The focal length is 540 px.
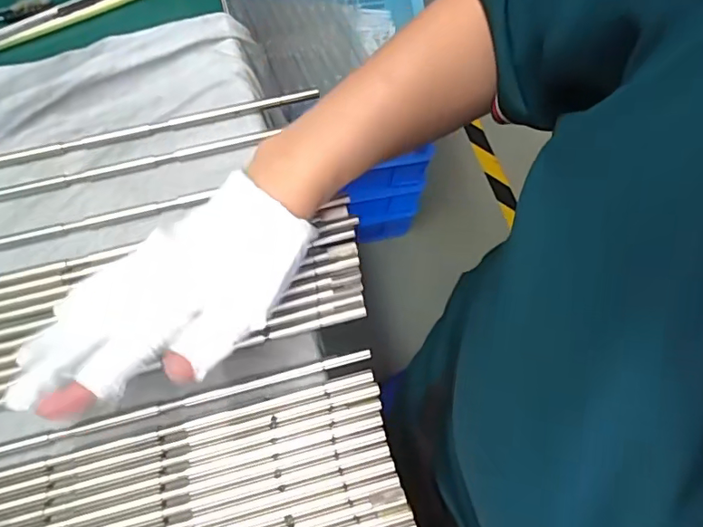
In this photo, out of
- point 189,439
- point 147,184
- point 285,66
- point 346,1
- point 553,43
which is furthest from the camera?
point 346,1

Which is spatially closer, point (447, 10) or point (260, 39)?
point (447, 10)

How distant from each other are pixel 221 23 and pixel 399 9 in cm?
53.4

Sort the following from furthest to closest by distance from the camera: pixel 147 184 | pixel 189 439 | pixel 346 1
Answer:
pixel 346 1, pixel 147 184, pixel 189 439

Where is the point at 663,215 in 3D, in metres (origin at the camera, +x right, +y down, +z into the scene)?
(0.103, -0.016, 0.179)

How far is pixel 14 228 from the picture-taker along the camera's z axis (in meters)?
0.336

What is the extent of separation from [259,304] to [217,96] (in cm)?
18.9

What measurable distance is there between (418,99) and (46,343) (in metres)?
0.238

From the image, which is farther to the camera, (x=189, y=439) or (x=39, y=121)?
(x=39, y=121)

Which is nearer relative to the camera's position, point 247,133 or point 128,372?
point 128,372

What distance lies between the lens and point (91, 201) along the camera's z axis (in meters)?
0.348

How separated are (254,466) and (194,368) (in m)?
0.081

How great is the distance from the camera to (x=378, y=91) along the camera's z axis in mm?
302

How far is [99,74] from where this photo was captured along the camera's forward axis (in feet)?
1.203

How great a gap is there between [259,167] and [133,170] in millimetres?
122

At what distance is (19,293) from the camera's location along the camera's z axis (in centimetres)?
32.1

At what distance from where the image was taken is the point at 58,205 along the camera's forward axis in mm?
346

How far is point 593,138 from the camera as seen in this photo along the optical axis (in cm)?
20.7

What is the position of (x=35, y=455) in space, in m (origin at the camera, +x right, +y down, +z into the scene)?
(-0.171, 0.104, 0.291)

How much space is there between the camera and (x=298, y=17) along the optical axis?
774 mm

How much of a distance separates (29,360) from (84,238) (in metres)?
0.098

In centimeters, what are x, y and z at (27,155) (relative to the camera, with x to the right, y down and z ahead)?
(-22.0, -7.4, 35.7)

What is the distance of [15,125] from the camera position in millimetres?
362
